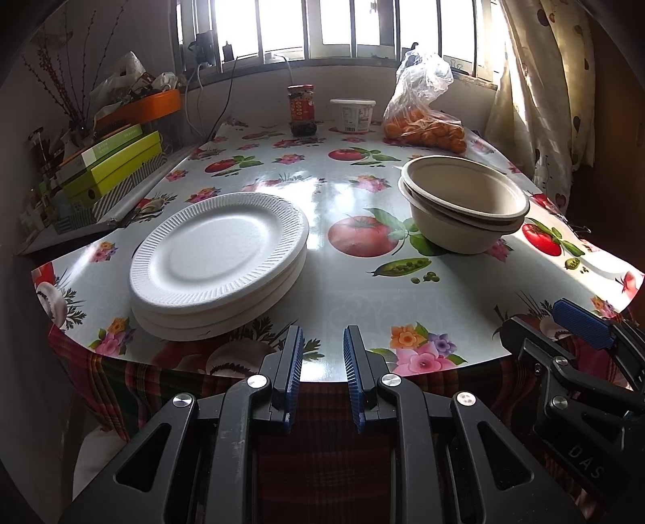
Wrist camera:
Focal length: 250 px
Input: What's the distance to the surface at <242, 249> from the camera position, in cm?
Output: The depth is 20.9 centimetres.
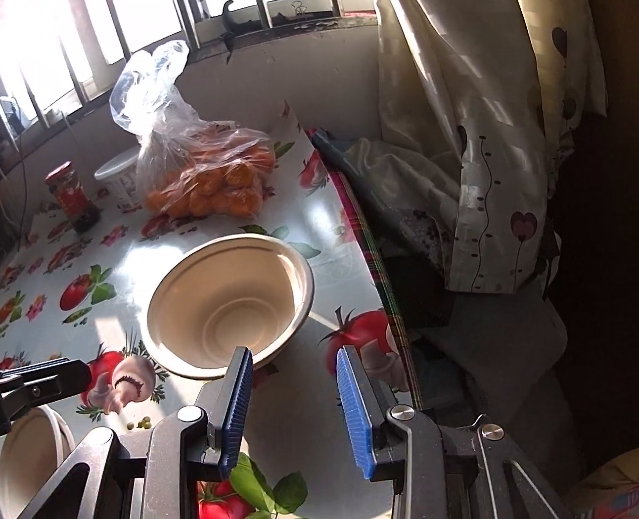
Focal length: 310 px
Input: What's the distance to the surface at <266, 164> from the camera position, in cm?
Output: The depth is 38.4 centimetres.
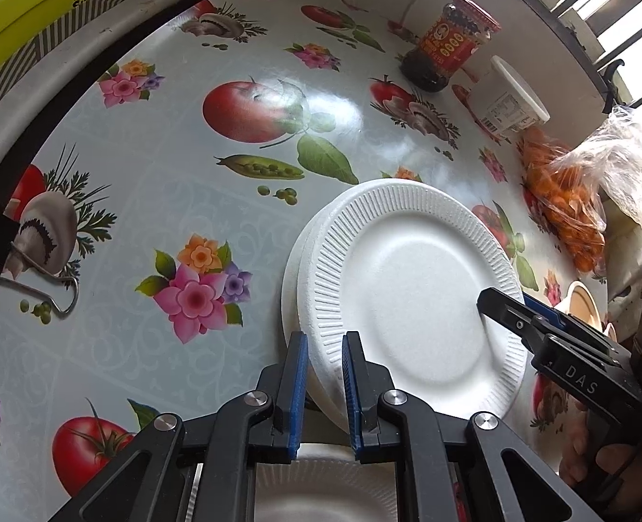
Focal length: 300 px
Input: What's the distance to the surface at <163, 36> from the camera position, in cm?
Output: The depth is 19.0 centimetres.
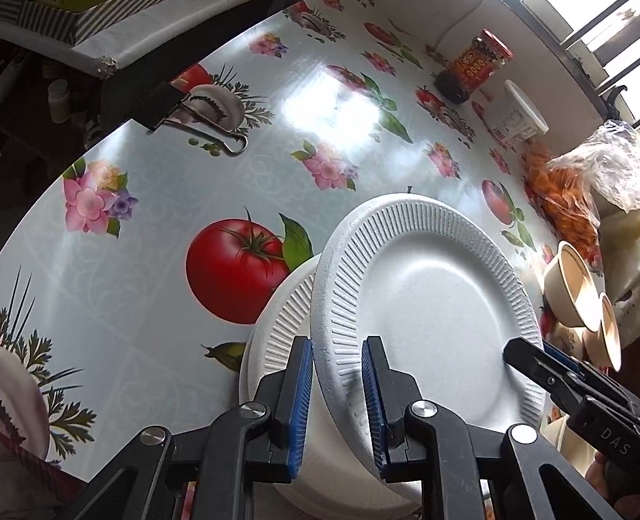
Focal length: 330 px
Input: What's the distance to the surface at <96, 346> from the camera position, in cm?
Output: The depth is 13.6 centimetres.
